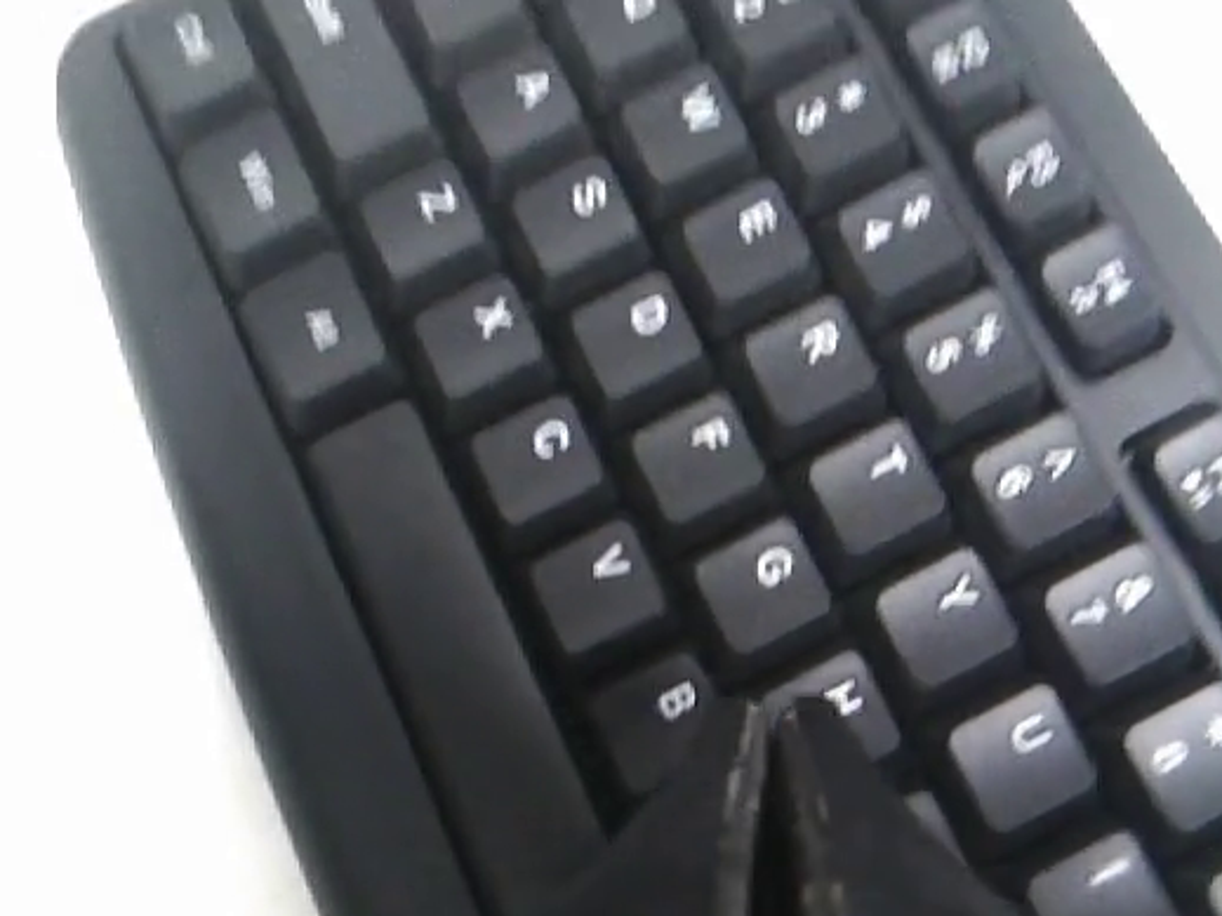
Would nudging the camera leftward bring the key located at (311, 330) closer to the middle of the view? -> yes
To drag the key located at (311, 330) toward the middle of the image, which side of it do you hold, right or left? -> right
